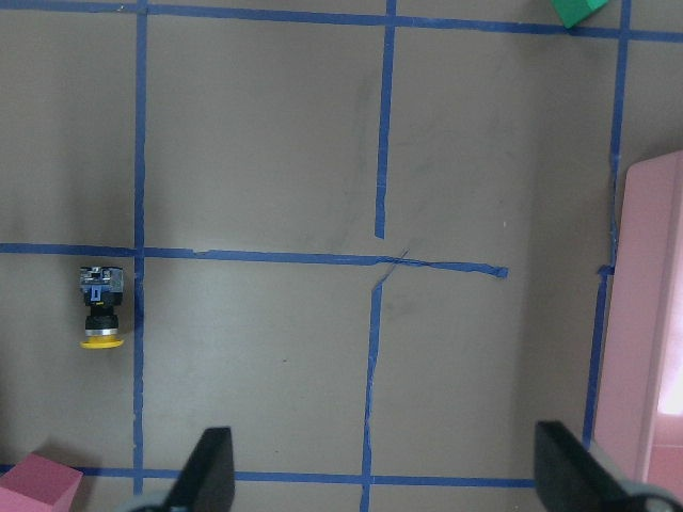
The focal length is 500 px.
1. Checking: how far is the point at column 371, row 495 from my camera right now? Reply in plain English.
The point at column 371, row 495 sits about 531 millimeters away.
2. How far into the scene is the point at column 4, row 164, counting from the camera? Reply in plain English.
About 494 millimeters.
3. Does the point at column 526, row 142 fall at a range of less than 800 millimeters from the camera?
Yes
4. Work out how far the point at column 82, row 386 is from the camera's viewpoint. Reply in plain English.
I'd estimate 515 millimeters.
5. From the camera, how far is the point at column 509, row 110? Reply in plain English.
497 millimeters.
6. How far away does the point at column 648, row 97 sit from the point where this was shot? Reply in plain English.
It's roughly 499 millimeters from the lens.
7. For the log: distance between the point at column 371, row 495 and the point at column 509, row 110? Reply in plain English.
Somewhere around 427 millimeters.
8. how far away is the point at column 512, row 453 from the camera in this shot
Reply in plain English.
The point at column 512, row 453 sits about 530 millimeters away.
